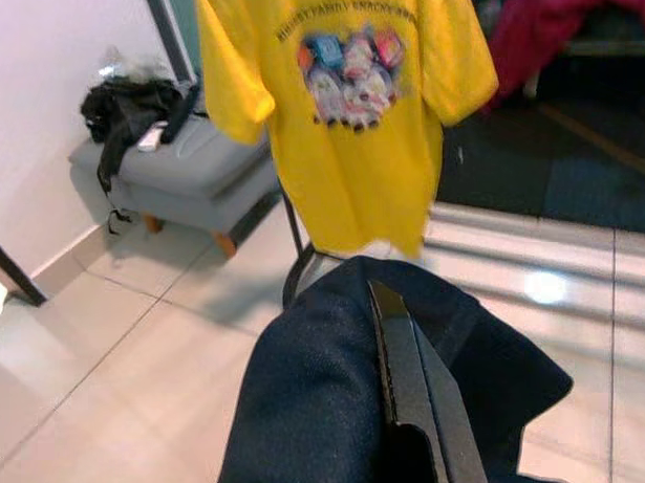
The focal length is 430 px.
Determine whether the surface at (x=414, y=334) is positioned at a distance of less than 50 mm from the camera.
No.
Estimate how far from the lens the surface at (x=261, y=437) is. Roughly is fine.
83 mm.
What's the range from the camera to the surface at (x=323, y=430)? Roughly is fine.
75 mm.
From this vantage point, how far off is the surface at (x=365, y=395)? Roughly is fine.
80 mm.
